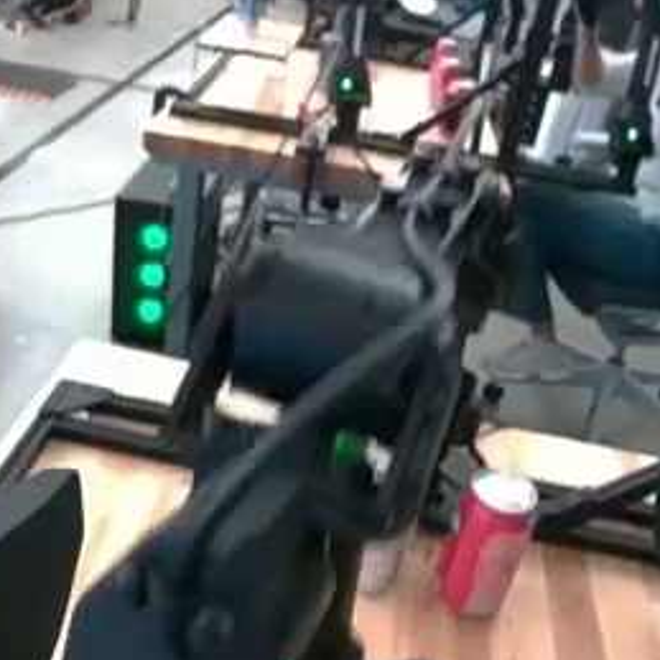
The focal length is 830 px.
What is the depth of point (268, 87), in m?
2.034
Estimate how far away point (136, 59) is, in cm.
524.5
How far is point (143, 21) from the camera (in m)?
5.958
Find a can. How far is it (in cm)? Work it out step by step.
Location: (485, 549)
Endpoints: (463, 612), (511, 475)
Size in pixels = sqrt((511 - 463)**2 + (612 - 475)**2) = 145 px
Actual size ~ 12.6 cm
Depth = focal length * actual size / size in pixels = 830 * 12.6 / 145 = 72.1 cm
